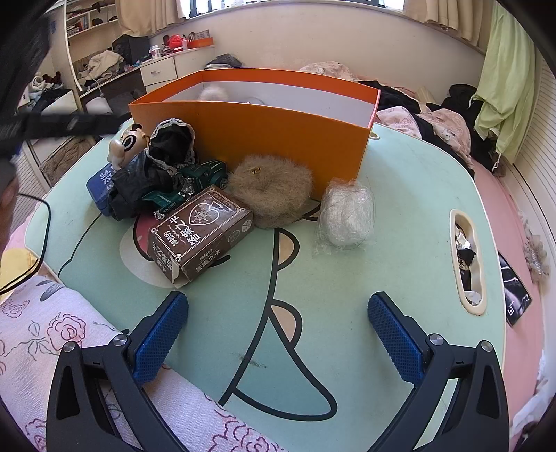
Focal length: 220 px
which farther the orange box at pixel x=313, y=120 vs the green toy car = green toy car
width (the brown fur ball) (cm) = 5.2
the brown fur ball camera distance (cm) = 12.8
